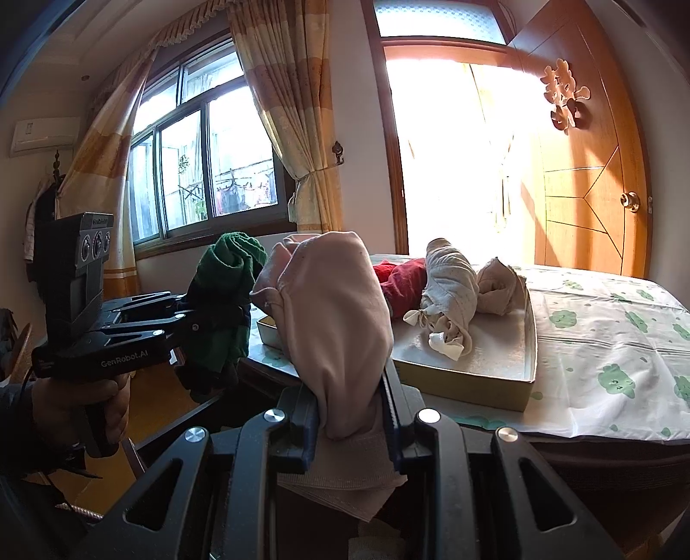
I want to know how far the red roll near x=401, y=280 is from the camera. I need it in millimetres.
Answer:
About 347mm.
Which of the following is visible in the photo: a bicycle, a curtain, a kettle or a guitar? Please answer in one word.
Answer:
Curtain
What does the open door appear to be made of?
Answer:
The open door appears to be made of wood.
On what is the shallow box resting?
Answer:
The shallow box is resting on a table covered with a patterned cloth.
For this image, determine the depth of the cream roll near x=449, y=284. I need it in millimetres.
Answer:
Roughly 284mm from the viewpoint.
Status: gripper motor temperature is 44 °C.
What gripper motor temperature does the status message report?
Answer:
The status message reports a gripper motor temperature of 44 °C.
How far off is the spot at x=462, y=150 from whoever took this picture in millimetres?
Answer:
The depth is 2404mm.
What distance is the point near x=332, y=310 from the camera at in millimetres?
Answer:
105mm from the camera.
